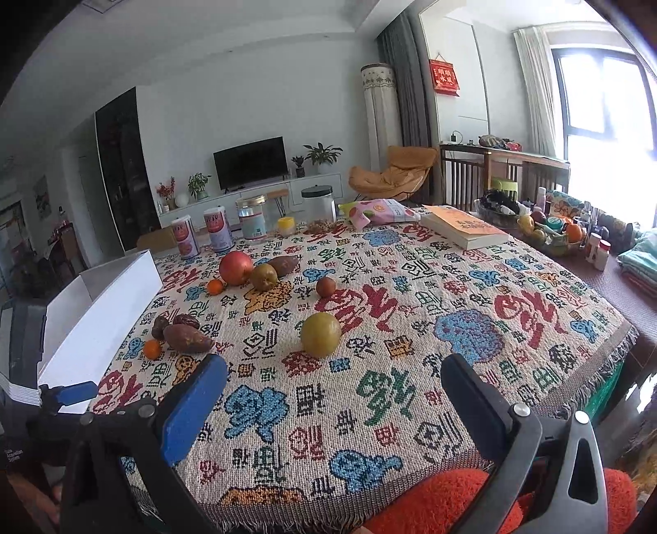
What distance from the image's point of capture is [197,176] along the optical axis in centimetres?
260.5

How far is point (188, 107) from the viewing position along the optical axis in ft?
7.21

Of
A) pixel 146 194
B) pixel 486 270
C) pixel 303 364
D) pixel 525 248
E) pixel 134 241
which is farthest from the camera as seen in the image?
pixel 134 241

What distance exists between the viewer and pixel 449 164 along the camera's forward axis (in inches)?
82.14

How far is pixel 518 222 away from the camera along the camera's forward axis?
65.8cm

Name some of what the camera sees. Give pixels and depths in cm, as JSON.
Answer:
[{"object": "yellow-green fruit", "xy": [320, 334], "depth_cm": 27.7}]

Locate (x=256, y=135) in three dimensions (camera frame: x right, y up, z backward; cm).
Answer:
(-91.9, 176.6, -257.8)

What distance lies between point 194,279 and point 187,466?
0.44m

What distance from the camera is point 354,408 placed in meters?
0.23

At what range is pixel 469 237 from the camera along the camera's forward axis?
47.8cm

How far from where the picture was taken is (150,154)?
2304 millimetres

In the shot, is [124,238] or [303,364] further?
[124,238]

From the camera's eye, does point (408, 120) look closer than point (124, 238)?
Yes

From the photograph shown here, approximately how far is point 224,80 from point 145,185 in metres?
1.66

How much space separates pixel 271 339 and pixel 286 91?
3141mm

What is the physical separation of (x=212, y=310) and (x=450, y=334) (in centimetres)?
38.1

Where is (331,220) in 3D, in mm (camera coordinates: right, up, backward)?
(-3, 170, -677)

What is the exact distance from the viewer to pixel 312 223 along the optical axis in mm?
681
